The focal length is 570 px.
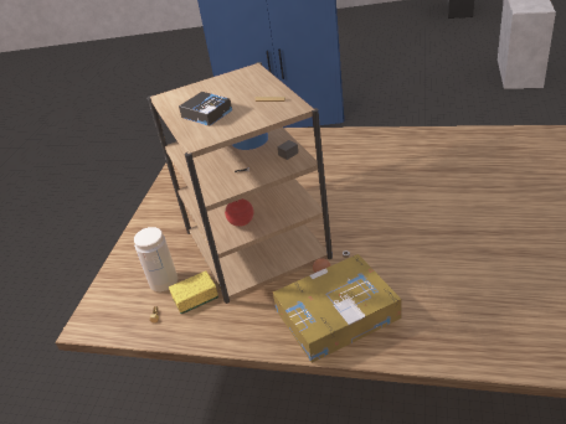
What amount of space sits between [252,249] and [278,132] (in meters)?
0.303

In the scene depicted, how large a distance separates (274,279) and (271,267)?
0.036 m

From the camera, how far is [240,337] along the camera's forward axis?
4.065 ft

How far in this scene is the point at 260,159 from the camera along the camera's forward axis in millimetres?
1272

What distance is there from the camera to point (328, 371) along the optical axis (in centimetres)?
116.2

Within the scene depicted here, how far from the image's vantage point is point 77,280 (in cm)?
235.3

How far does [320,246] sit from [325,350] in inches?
12.53

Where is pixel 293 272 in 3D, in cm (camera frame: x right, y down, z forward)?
(2.5, 14.3, 137.1)

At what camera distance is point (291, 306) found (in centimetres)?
120.9

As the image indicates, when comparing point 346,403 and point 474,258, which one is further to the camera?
point 346,403

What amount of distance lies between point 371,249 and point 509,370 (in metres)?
0.423

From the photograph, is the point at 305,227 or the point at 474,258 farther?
the point at 305,227

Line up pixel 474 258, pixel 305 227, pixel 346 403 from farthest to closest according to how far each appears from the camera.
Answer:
1. pixel 346 403
2. pixel 305 227
3. pixel 474 258

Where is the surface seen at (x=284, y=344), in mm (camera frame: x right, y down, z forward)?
(3, 277, 1212)

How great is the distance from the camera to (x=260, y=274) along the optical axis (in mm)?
1364

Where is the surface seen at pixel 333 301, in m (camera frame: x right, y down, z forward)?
(0.105, 0.188, 1.205)

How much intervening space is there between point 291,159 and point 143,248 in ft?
1.273

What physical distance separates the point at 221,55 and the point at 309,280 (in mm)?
1863

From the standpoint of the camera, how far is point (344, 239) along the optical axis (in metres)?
1.442

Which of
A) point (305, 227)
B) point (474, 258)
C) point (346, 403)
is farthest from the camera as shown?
point (346, 403)

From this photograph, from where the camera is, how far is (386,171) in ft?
5.405

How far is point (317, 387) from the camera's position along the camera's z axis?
182.4 centimetres
